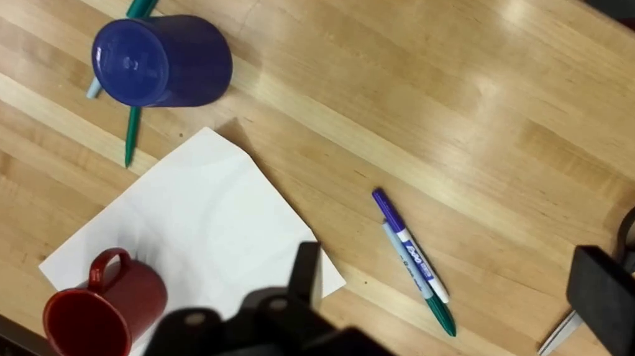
Question: Edge to edge, how wide is the blue cup at pixel x=163, y=66? Tell me briefly.
Answer: Approximately 7 centimetres.

Question: Measure the blue cup at pixel x=163, y=66 to the green pen at pixel x=436, y=305, straight line. Tell me briefly.
Answer: Around 32 centimetres, point to point.

Question: The green pen at pixel x=436, y=305 or the blue cup at pixel x=163, y=66: which one is farther away from the camera? Answer in a sentence.
Answer: I think the green pen.

Question: Okay, and how long is the blue cup at pixel x=163, y=66? Tell me briefly.
Answer: Somewhere around 11 centimetres.

Question: What's the distance from my viewpoint to the purple marker at pixel x=392, y=217? Tell me briefly.
Answer: 44 centimetres or so.

